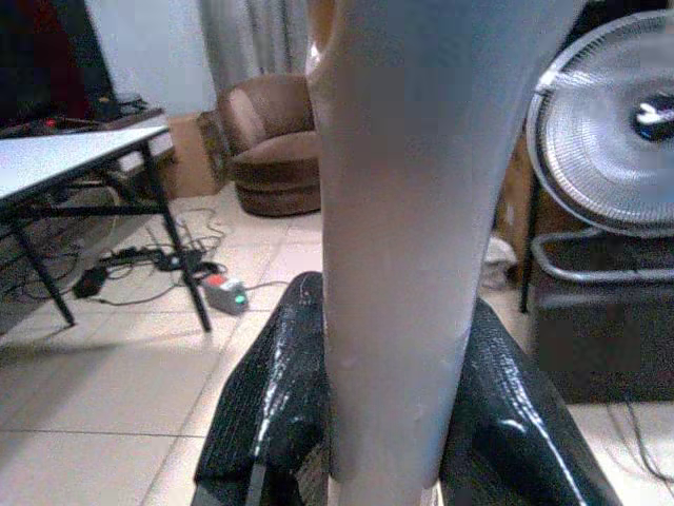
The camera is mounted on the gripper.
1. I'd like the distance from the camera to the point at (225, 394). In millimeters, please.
60 mm
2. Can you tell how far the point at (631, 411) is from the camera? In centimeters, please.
90.0 cm
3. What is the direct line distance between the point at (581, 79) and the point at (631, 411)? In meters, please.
0.688 m
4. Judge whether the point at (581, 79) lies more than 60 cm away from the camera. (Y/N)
Y
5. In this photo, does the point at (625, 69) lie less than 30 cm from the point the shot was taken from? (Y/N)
N
